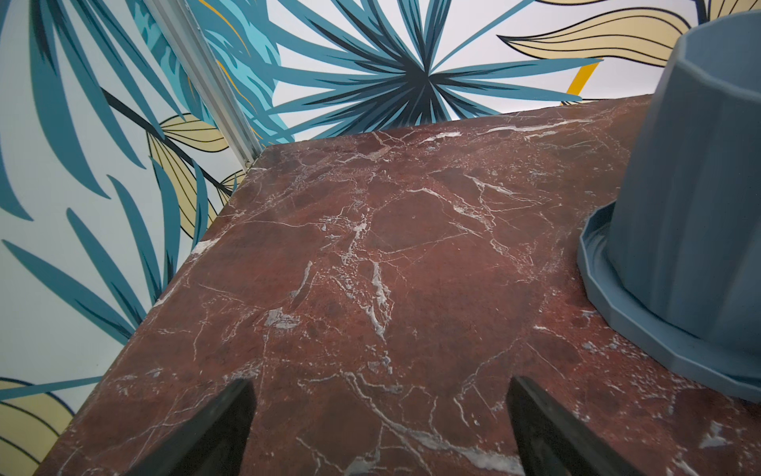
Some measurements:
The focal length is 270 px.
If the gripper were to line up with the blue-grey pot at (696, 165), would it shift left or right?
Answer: right
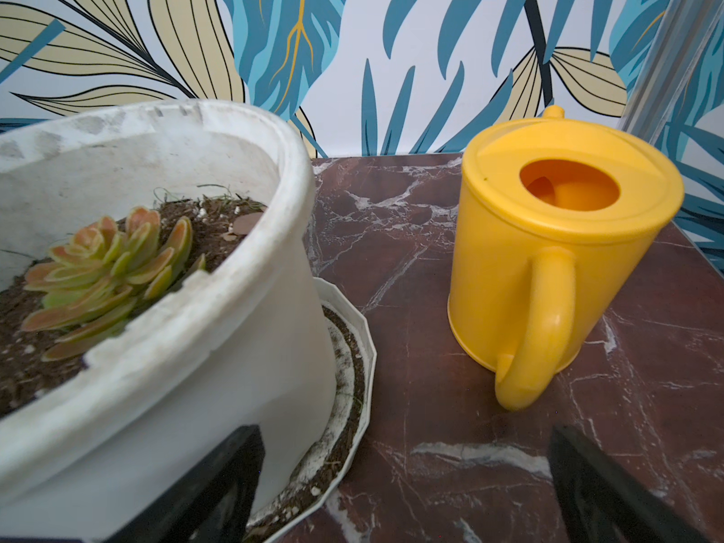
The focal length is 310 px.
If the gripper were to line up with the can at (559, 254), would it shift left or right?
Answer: right
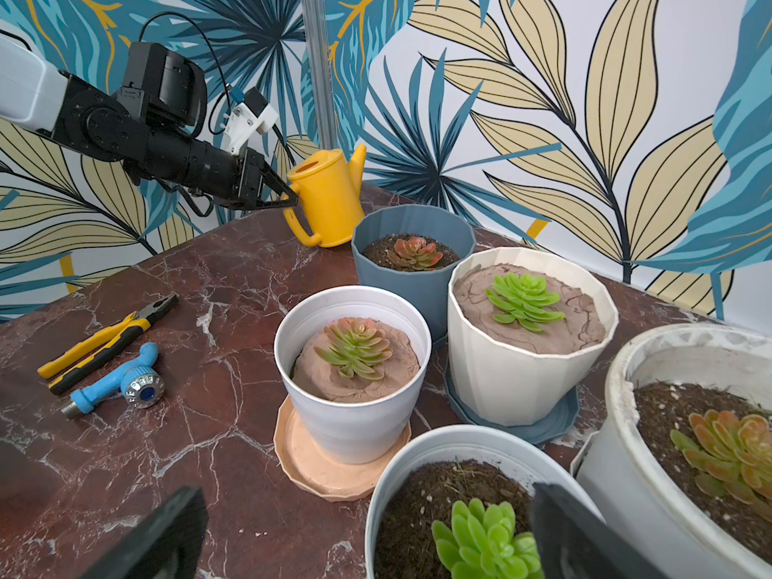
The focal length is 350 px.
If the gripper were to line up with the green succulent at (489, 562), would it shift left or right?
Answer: right
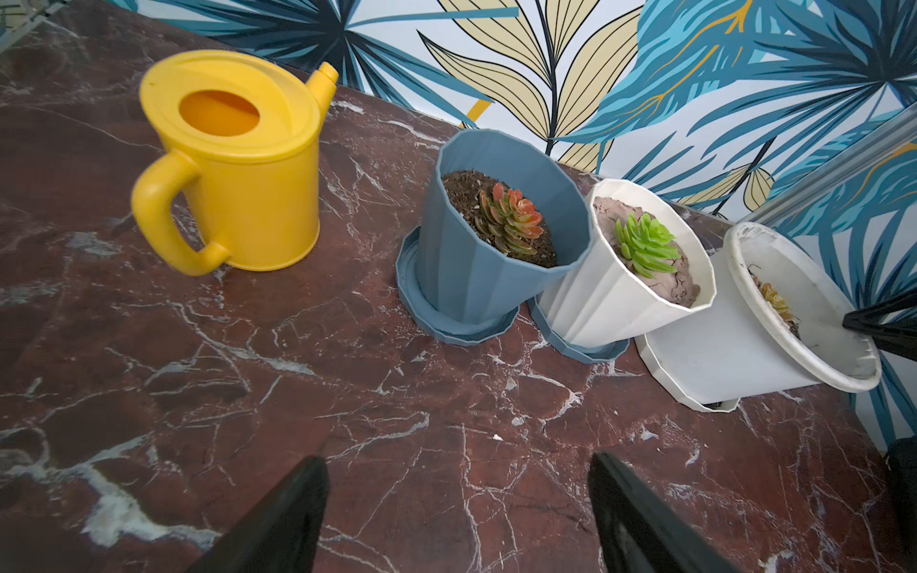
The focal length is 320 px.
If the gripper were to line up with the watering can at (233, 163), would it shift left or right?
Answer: left
